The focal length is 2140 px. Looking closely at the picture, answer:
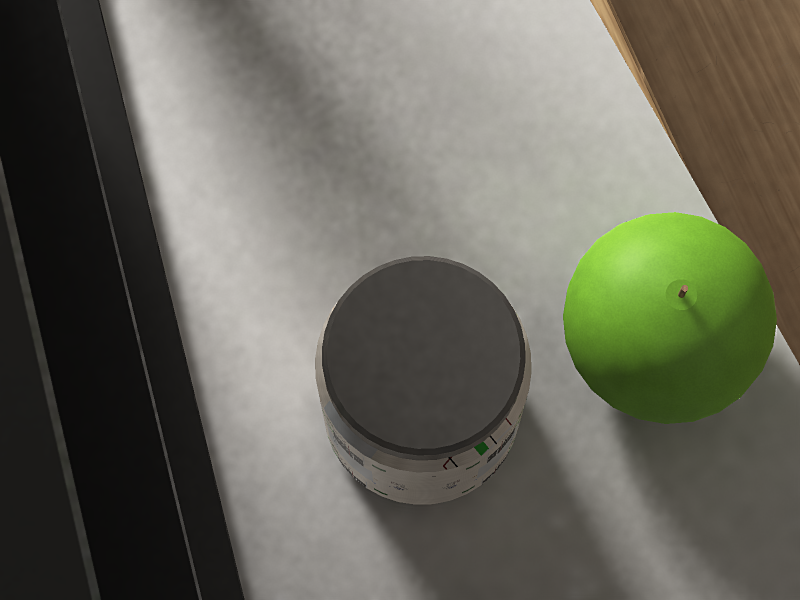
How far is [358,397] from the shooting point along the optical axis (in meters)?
0.756

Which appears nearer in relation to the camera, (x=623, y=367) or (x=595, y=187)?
(x=623, y=367)

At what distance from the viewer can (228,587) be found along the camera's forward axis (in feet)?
2.737

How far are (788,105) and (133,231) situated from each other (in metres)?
0.869

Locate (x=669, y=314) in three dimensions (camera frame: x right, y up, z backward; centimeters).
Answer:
(10.0, -0.5, -79.5)

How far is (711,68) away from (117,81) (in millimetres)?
835

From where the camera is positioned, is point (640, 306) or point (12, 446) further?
point (640, 306)

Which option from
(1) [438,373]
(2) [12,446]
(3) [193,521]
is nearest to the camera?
(2) [12,446]

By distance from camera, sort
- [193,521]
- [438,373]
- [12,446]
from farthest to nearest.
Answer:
[193,521] → [438,373] → [12,446]

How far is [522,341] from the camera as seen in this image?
76.1cm

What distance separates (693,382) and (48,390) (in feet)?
1.556

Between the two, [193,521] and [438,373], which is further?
[193,521]

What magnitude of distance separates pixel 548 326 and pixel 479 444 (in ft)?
0.378

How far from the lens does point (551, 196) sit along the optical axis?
2.900ft

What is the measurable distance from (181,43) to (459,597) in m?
0.259

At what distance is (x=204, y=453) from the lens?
2.778 feet

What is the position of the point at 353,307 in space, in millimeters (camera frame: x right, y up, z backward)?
(-17, -3, -763)

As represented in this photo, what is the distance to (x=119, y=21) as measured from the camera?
0.903 metres

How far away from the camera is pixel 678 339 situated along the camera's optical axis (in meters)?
0.794

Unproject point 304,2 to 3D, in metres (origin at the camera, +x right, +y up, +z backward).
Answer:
(-0.040, 0.126, -0.904)

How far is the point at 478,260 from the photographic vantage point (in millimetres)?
878

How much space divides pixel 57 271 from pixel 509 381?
0.203 m

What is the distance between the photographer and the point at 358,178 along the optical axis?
886mm
